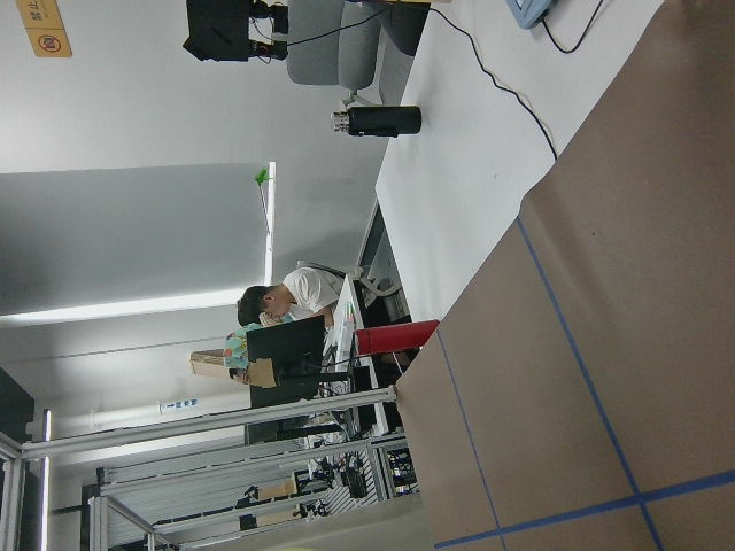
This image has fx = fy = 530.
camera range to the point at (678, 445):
21.3 inches
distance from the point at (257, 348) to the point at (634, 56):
71.2 inches
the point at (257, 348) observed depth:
83.4 inches
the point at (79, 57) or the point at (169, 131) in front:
the point at (79, 57)
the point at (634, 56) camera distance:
21.4 inches
